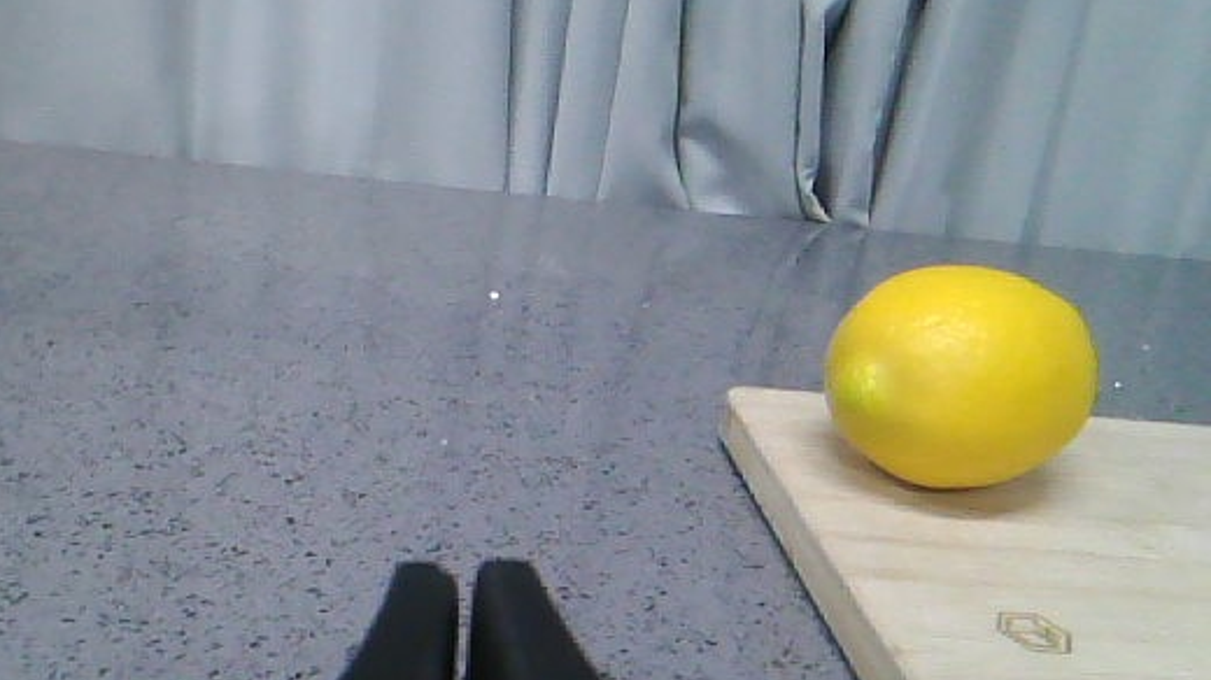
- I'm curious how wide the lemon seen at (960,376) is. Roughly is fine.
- 0.07 metres
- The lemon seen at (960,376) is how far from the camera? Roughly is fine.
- 0.31 metres
